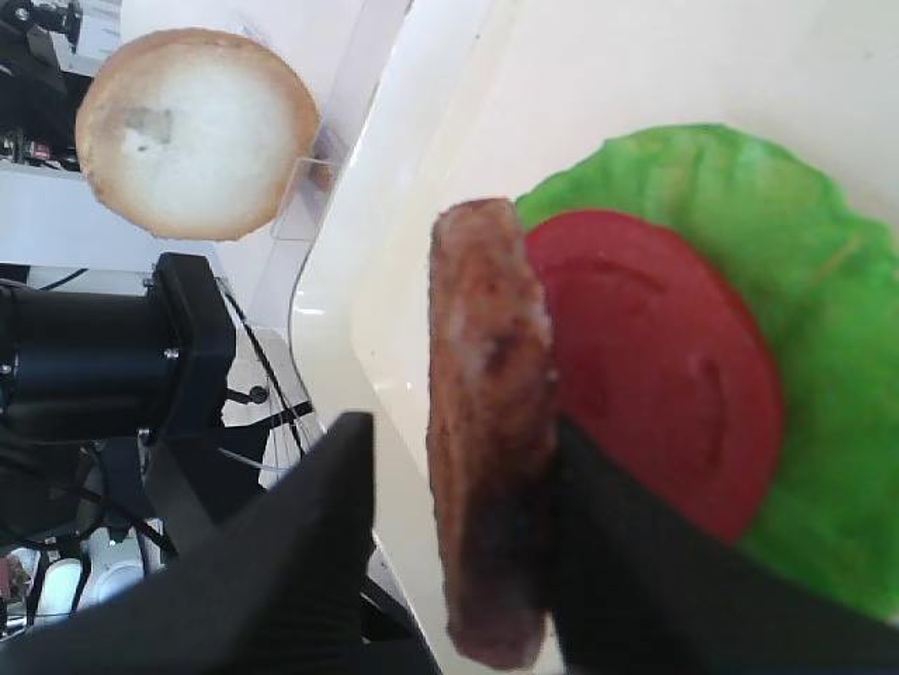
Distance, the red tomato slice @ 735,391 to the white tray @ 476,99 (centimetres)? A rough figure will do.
Approx. 15 cm.
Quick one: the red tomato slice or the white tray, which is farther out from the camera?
The white tray.
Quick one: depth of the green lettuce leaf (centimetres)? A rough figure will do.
Approx. 13 cm.
